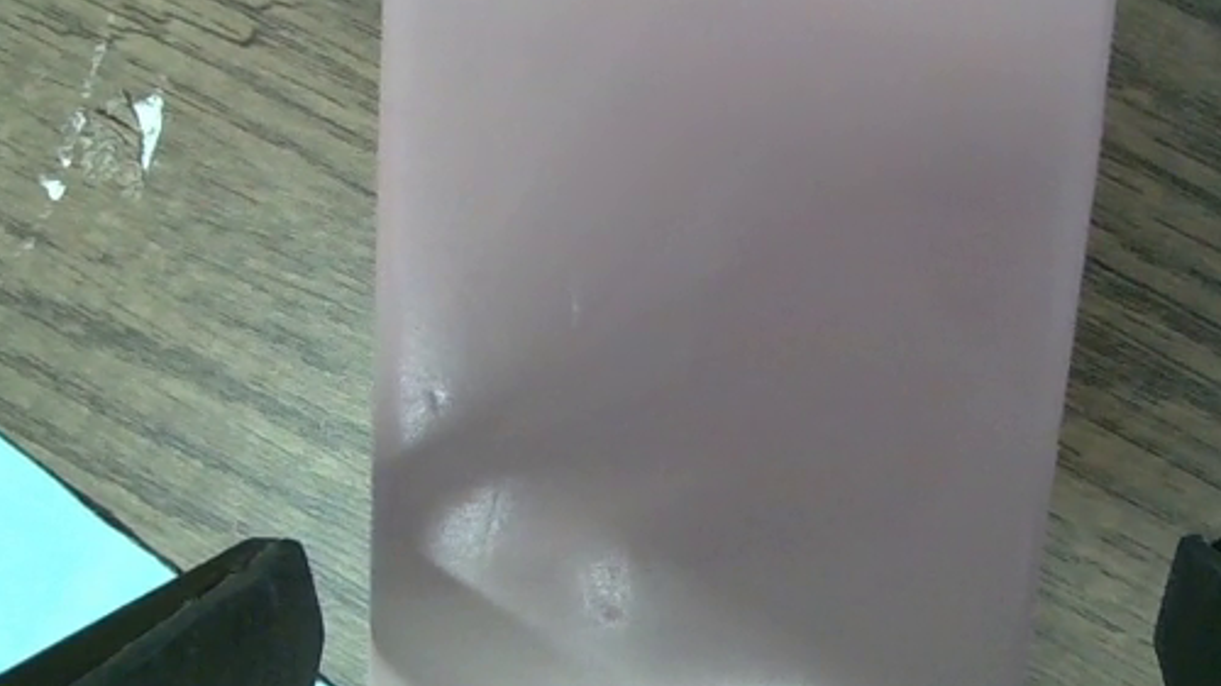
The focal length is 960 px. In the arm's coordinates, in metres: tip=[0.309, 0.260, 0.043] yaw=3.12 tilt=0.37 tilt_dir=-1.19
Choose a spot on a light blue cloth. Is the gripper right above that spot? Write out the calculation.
Light blue cloth: pixel (40, 565)
Where the gripper would land: (738, 597)
Error right in the image ≈ -0.111 m
Error up in the image ≈ -0.018 m, after correcting for the viewing angle (in raw pixels, the point is above the landing spot)
Image right, in the arm's axes = (cos(yaw), sin(yaw)) = (cos(3.12), sin(3.12)) = (-1.000, 0.022)
Image up, in the arm's axes = (-sin(yaw), cos(yaw)) = (-0.022, -1.000)
Move = error right · image right + error up · image up = -0.111 · (-1.000, 0.022) + (-0.018) · (-0.022, -1.000) = (0.111, 0.016) m
Target = tip + move = (0.309, 0.260) + (0.111, 0.016) = (0.420, 0.276) m
Length of the move = √(0.111² + 0.016²) = 0.112 m
Lined up (within 0.02 m)? 0.112 ≥ 0.02, so no
